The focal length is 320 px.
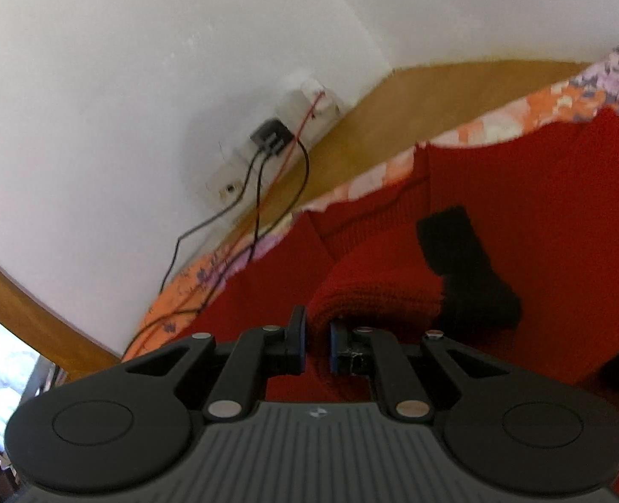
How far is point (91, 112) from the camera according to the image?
0.361m

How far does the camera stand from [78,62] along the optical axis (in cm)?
31.6

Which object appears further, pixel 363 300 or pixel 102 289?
pixel 102 289

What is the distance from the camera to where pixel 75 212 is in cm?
39.9

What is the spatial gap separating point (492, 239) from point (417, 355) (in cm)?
13.1

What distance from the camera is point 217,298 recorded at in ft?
1.217

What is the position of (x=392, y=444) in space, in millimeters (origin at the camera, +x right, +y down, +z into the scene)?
(14, 34, 47)

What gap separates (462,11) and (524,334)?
0.426 m

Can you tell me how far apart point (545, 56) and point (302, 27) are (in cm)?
38.5

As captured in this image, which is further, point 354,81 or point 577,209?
point 354,81

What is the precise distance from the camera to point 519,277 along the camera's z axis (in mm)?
148

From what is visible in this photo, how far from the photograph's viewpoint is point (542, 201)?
160 mm

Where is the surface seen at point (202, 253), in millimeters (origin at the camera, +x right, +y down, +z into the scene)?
(-180, 4, 513)

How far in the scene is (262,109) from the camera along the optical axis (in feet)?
1.551

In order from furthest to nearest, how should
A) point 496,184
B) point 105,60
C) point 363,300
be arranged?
point 105,60 → point 496,184 → point 363,300

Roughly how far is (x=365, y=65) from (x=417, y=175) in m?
0.372

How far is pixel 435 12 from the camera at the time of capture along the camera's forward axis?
0.343m
